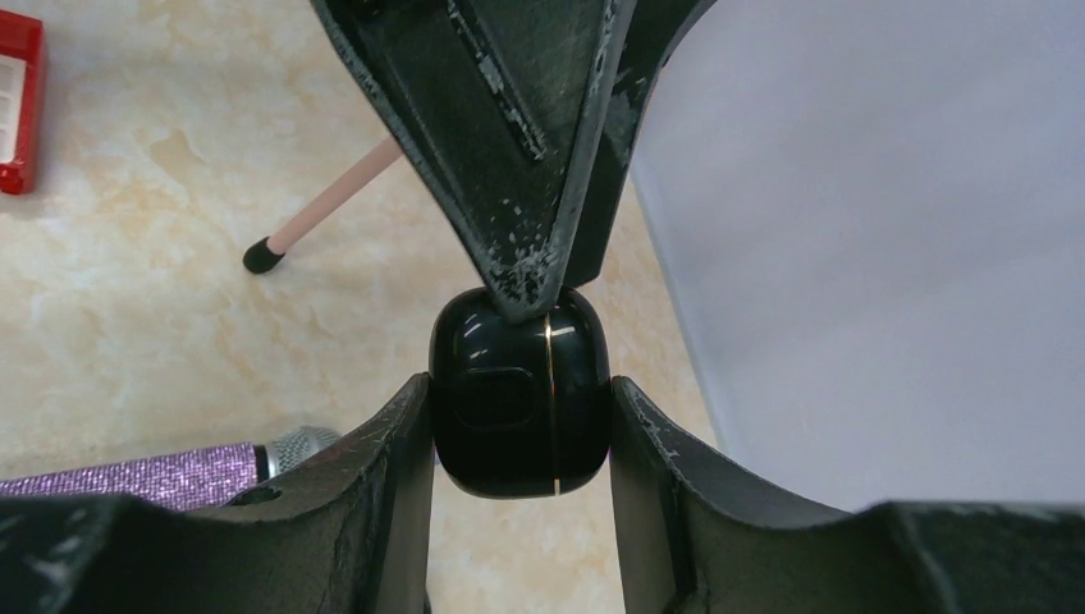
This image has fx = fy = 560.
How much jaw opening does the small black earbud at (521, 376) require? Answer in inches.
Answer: approximately 1.7 in
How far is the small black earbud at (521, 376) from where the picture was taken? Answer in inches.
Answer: approximately 5.0 in
